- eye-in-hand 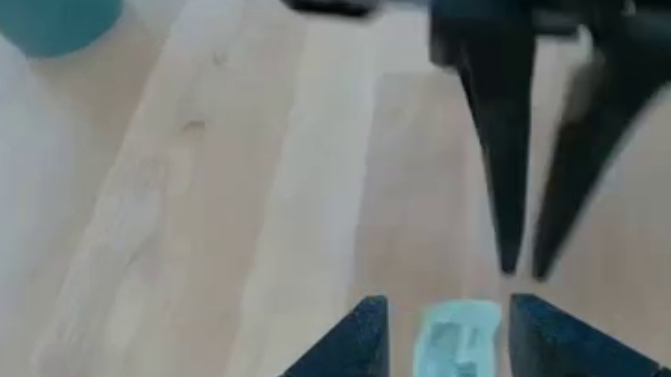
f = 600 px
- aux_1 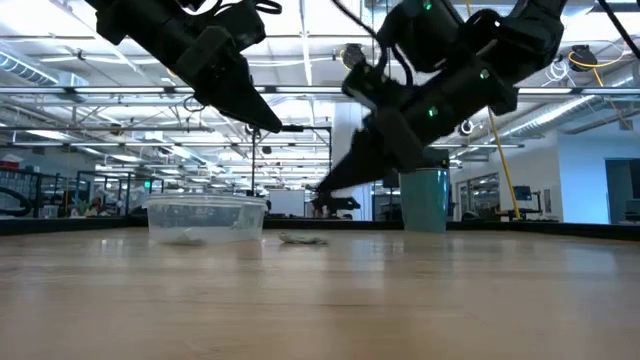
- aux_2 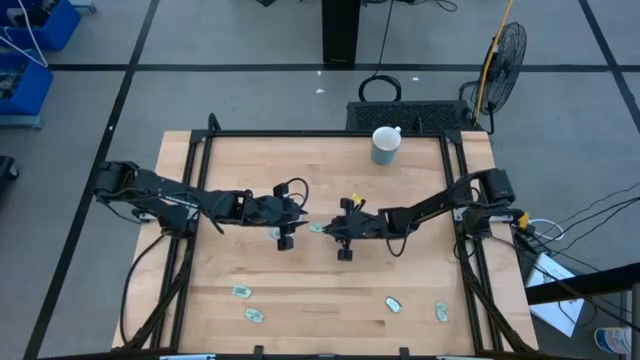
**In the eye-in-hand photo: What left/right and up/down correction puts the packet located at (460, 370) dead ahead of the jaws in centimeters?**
For a straight-on approach to the packet located at (460, 370), shift the end effector 1.7cm right and 7.9cm down.

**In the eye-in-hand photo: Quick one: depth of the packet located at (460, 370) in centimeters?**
The camera sees the packet located at (460, 370) at a depth of 22.6cm.

